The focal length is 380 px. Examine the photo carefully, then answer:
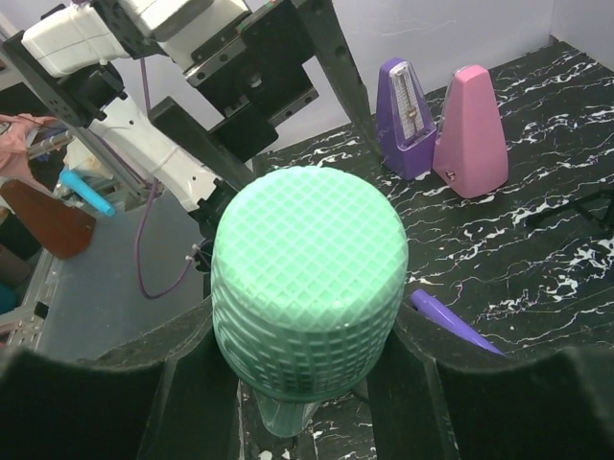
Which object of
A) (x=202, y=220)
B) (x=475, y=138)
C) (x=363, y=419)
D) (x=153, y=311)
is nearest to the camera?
(x=363, y=419)

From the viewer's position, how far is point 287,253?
64 mm

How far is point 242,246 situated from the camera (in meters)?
0.065

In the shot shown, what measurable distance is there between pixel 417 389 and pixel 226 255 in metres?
0.043

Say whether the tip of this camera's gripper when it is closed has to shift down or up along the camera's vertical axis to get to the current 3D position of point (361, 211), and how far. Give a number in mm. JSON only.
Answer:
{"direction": "up", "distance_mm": 24}

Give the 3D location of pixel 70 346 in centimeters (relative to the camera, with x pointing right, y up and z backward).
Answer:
(-45.7, -21.8, -71.8)

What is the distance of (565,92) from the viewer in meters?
0.714

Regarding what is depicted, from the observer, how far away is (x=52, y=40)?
1.384 ft

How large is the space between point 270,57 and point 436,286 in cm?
41.8

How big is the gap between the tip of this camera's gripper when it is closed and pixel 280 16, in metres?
0.184

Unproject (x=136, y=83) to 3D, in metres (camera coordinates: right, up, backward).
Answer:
(-0.353, 0.310, -0.770)

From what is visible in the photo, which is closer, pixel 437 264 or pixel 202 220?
pixel 437 264

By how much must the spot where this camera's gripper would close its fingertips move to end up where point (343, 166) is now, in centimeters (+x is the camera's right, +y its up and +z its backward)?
(7.7, 16.0, -63.5)

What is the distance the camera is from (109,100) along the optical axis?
0.520m

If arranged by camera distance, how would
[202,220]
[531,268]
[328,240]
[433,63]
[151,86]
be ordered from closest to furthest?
[328,240], [531,268], [202,220], [151,86], [433,63]

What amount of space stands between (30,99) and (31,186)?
65.9 cm

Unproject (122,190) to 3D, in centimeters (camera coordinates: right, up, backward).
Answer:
(-49.8, 11.7, -100.6)

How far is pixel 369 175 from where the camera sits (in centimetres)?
74.4

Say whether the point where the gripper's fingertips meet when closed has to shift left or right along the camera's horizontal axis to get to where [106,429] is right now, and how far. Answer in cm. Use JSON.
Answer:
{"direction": "left", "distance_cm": 2.6}

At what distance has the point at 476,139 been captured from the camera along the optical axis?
22.25 inches

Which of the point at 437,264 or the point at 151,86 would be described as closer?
the point at 437,264

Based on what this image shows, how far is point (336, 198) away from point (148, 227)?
88.2 centimetres

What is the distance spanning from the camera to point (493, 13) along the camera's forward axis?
79.8 centimetres

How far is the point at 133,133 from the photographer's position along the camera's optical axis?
544 millimetres

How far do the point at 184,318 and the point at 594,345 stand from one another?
52.5 cm

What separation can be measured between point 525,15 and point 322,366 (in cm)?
101.8

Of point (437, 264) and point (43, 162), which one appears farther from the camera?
point (43, 162)
